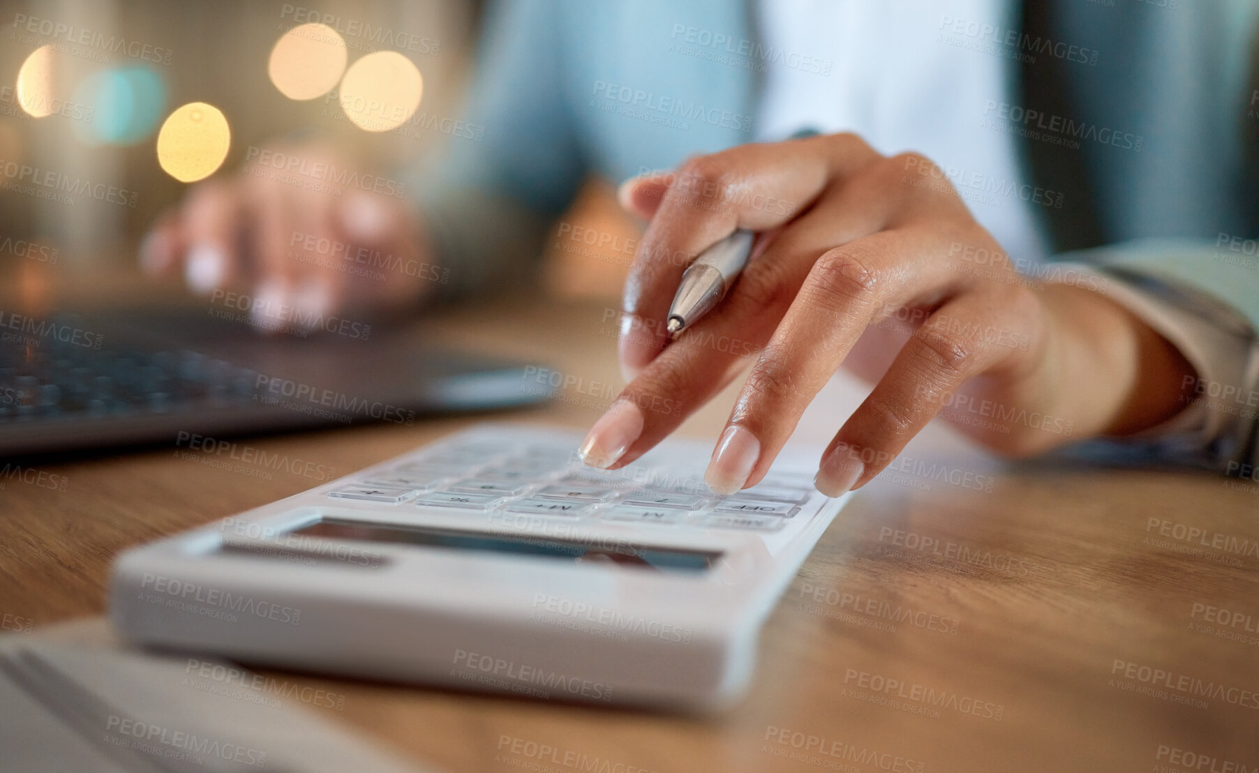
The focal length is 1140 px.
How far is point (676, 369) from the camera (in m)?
0.26
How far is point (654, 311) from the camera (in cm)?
26.6
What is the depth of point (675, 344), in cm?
26.3
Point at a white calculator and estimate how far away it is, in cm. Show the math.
Pixel: (493, 571)
Opposite edges: (115, 586), (805, 555)
Size in pixels = sqrt((805 - 115)^2 + (586 - 555)^2) = 691 px
Real size ≈ 10.0 cm
Distance = focal length * real size / size in pixels = 1140 * 10.0 / 691 = 16.5 cm
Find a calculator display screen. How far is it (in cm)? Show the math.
Pixel: (520, 544)
Opposite edges: (289, 533), (717, 559)
Size in pixels = sqrt((717 - 289)^2 + (559 - 533)^2) = 429 px
Real size ≈ 6.8 cm
Distance = focal length * real size / size in pixels = 1140 * 6.8 / 429 = 18.1 cm
